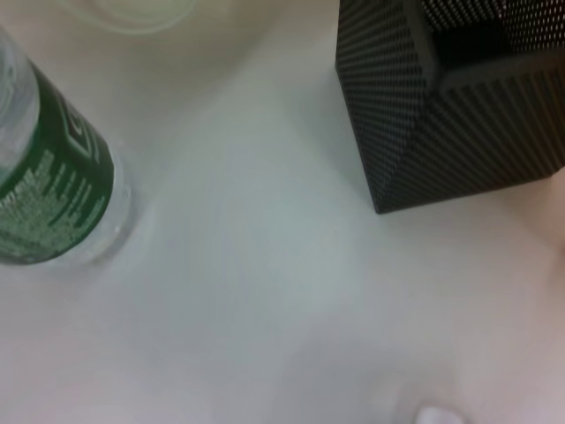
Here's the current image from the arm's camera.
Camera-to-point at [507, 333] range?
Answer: about 20 centimetres
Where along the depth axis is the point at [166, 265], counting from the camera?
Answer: about 21 centimetres
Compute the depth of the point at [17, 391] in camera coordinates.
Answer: about 20 centimetres
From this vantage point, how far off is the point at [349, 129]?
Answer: about 22 centimetres
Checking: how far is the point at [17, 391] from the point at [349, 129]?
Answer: about 16 centimetres
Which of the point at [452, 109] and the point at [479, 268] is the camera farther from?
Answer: the point at [479, 268]
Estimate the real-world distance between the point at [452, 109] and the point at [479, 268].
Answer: about 10 centimetres
